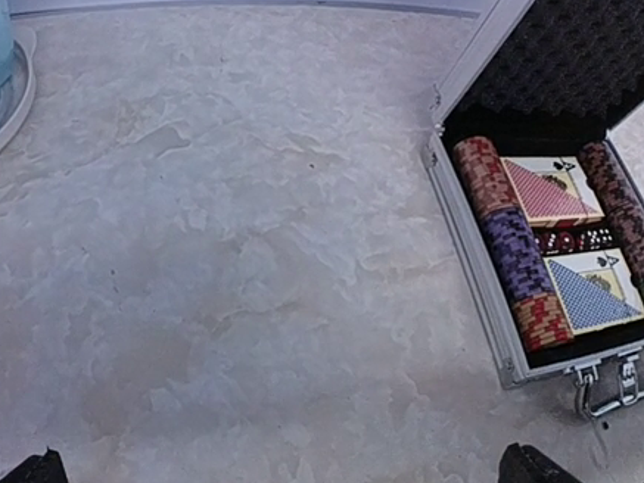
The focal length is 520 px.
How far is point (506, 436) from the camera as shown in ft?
1.046

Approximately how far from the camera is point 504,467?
9.6cm

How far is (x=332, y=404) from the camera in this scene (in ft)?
1.017

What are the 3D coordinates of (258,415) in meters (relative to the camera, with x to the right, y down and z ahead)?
(-0.037, 0.104, 0.297)

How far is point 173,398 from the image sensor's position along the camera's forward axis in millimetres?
292

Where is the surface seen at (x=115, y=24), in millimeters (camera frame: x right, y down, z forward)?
(-202, -216, 457)

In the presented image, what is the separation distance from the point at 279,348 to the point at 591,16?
313mm

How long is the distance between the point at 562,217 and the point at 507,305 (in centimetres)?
11.5

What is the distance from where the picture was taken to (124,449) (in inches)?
10.57

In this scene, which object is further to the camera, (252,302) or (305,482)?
(252,302)

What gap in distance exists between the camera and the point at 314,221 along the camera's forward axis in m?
0.378

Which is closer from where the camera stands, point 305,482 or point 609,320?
point 305,482

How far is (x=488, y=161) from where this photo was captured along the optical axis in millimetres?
386

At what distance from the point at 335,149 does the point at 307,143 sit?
2.3 cm

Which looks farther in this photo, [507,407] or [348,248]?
[348,248]

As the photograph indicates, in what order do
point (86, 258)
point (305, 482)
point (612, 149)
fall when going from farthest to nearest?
point (612, 149) > point (86, 258) > point (305, 482)

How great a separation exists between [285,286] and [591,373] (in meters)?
0.224

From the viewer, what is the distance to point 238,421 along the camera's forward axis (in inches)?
11.51

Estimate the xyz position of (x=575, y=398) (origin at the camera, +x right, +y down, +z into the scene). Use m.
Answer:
(0.188, 0.115, 0.343)

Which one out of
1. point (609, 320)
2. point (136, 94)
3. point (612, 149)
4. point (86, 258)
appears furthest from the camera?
point (612, 149)

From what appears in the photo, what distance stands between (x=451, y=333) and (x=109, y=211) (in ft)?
0.838

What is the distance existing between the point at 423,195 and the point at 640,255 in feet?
0.643

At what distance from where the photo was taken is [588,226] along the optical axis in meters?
0.408
